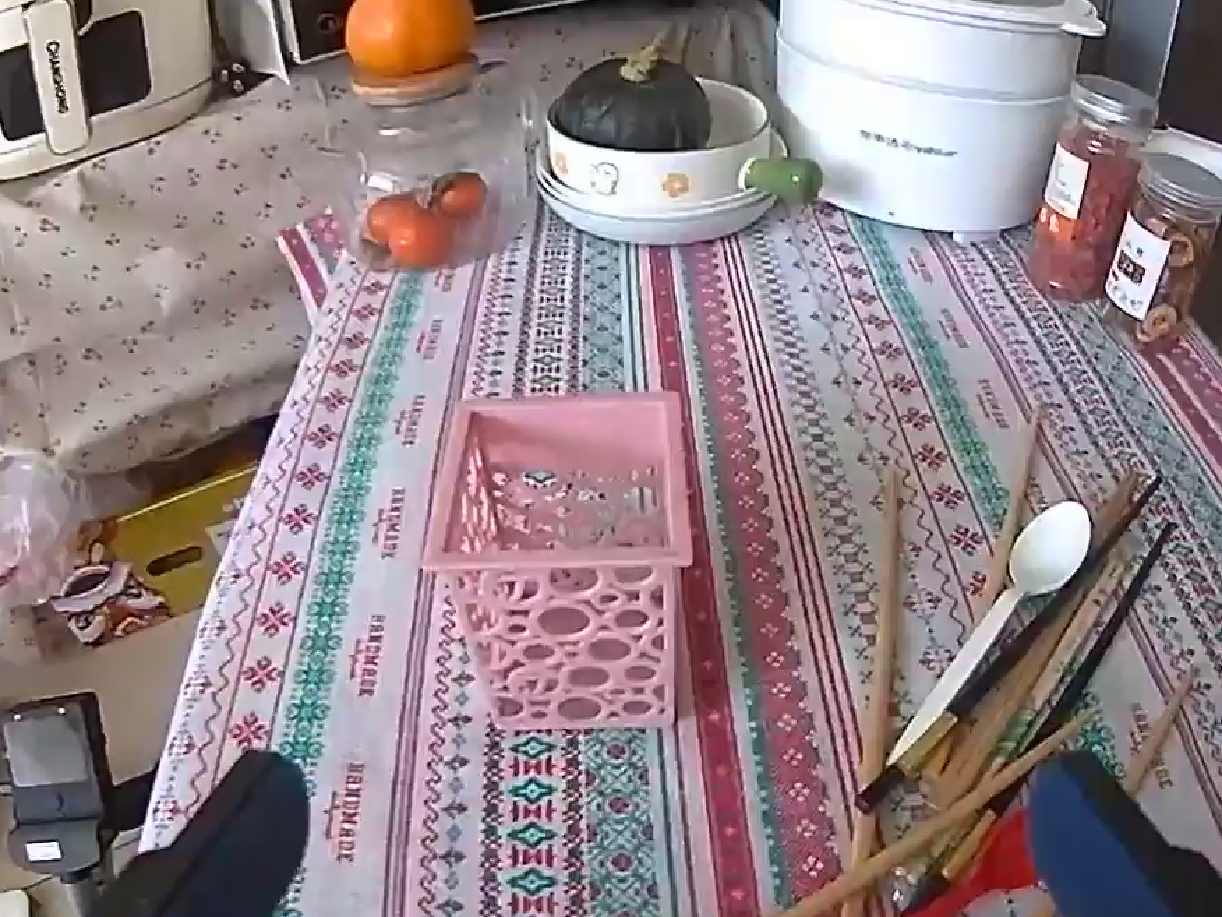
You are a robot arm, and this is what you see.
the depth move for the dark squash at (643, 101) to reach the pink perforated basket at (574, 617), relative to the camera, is closer
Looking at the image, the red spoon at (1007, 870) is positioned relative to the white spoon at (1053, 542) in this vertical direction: down.
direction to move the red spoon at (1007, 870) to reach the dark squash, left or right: left
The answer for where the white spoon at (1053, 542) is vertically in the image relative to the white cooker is down.
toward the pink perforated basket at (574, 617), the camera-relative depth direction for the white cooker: closer
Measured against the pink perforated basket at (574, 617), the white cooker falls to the right in the image.
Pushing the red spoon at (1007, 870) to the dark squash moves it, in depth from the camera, farther
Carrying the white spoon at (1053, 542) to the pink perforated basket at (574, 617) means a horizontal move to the left in the frame.
